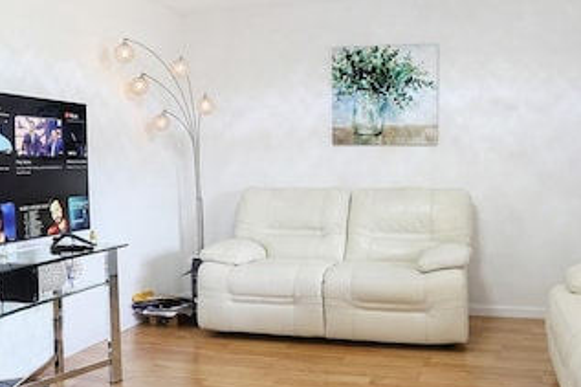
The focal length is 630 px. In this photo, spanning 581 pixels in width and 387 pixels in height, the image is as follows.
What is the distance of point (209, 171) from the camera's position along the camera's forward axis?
5399 mm

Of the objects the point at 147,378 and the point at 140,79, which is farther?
the point at 140,79

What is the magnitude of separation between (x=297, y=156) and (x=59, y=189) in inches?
88.9

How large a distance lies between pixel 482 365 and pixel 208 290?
73.4 inches

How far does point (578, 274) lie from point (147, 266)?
3.07 meters

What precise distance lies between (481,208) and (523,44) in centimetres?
126

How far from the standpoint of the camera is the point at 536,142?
466cm

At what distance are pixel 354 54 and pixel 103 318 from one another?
2.73m

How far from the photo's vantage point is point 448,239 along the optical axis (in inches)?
177

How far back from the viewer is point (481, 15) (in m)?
4.72

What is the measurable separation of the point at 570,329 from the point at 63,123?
273cm

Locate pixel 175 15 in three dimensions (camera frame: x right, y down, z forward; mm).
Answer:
(-963, -1493, 5292)

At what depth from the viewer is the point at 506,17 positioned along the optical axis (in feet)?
15.3

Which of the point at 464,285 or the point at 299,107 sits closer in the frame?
the point at 464,285

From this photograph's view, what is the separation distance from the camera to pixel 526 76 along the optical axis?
4658 mm

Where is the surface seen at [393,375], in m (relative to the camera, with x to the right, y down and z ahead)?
(0.58, 1.02, 3.53)

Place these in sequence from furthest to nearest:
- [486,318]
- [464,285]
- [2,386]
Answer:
[486,318] → [464,285] → [2,386]

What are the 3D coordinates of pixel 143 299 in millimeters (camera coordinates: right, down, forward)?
(-1091, 793, 4751)

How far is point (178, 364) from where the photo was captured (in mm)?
3806

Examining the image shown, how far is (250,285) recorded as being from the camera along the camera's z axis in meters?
4.24

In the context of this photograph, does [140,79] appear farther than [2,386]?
Yes

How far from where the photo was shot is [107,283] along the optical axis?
352 centimetres

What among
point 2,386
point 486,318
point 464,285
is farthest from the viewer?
point 486,318
